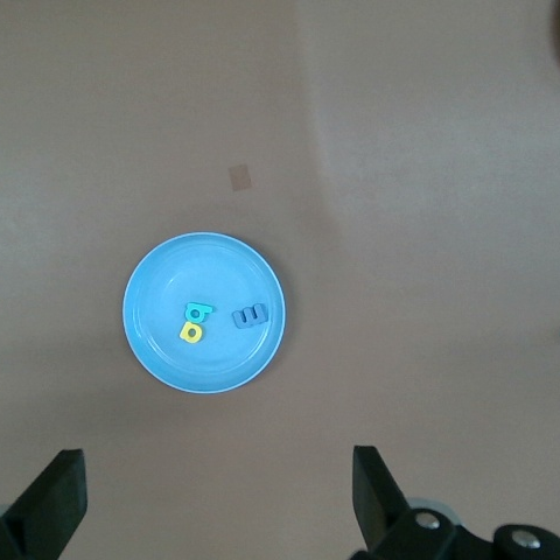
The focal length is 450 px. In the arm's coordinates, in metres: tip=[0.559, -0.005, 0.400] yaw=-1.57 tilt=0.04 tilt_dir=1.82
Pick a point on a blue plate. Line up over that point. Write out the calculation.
Blue plate: at (197, 349)
Going straight down, the gripper lands at: (255, 303)
Error right in the image ≈ -0.074 m
Error up in the image ≈ -0.058 m
Image right, in the arm's axes = (cos(yaw), sin(yaw)) = (cos(-1.57), sin(-1.57)) = (0.001, -1.000)
Image up, in the arm's axes = (-sin(yaw), cos(yaw)) = (1.000, 0.001)
Move = error right × image right + error up × image up = -0.074 × (0.001, -1.000) + (-0.058) × (1.000, 0.001) = (-0.058, 0.074) m
Target = tip + move = (0.559, -0.005) + (-0.058, 0.074) = (0.501, 0.069) m
Distance to move = √((-0.058)² + 0.074²) = 0.094 m
Lined up before moving (within 0.02 m)? 0.094 ≥ 0.02, so no
